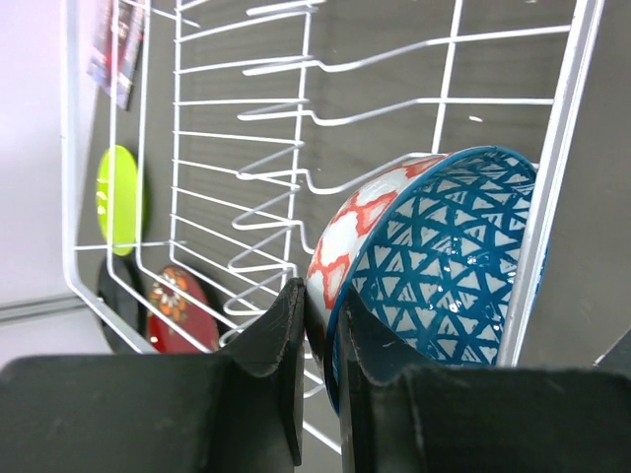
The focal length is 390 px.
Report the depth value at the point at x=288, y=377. 7.2 cm
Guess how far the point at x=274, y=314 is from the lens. 10.4 cm
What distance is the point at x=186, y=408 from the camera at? 3.2 cm
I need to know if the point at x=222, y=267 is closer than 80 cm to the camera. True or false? True
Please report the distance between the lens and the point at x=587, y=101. 17.9 cm
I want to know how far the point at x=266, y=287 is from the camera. 34.5 cm
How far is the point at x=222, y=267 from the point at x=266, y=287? 6.6 cm
